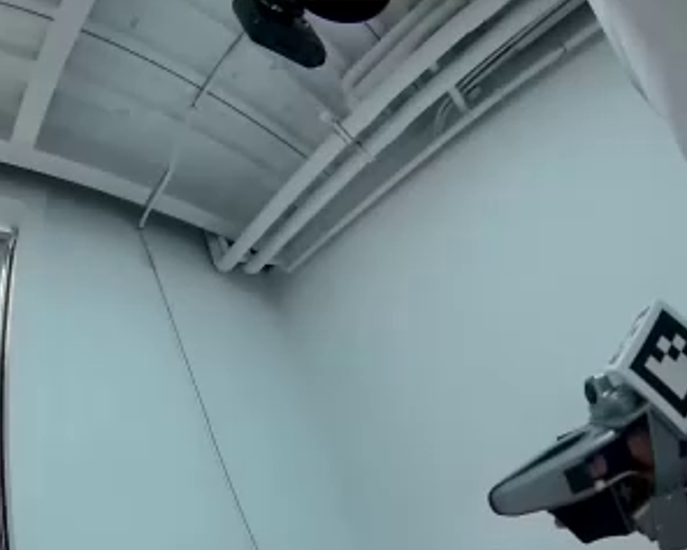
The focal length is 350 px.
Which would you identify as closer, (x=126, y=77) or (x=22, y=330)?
(x=22, y=330)

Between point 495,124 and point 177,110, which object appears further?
point 495,124

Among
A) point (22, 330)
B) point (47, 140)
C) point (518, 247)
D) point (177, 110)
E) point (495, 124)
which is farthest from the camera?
point (495, 124)

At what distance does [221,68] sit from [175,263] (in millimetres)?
980

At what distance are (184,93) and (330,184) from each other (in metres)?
0.862

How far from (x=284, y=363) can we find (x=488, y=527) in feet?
4.326

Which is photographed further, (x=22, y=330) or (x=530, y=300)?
(x=530, y=300)

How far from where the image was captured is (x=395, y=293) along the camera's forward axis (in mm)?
2021

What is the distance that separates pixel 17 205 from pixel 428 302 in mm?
2040

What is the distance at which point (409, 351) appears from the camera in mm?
1862

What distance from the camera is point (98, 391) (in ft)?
3.073

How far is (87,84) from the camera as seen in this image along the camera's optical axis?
1304 millimetres

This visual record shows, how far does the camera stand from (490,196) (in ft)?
6.372

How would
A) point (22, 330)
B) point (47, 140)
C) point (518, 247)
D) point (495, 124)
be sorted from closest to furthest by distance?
point (22, 330), point (47, 140), point (518, 247), point (495, 124)

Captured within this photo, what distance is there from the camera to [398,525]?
1.515 metres

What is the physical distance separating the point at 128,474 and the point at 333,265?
1.727m

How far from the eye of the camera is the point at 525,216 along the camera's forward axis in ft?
5.953

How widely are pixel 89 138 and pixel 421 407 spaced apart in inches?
82.64

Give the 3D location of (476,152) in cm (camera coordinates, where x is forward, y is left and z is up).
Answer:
(206.7, -74.4, 68.7)

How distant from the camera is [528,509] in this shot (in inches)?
8.92

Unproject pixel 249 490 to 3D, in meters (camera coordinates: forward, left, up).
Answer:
(1.174, 0.332, -0.844)

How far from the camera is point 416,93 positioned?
1.858 m

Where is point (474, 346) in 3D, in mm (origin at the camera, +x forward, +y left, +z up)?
(1714, -632, -313)
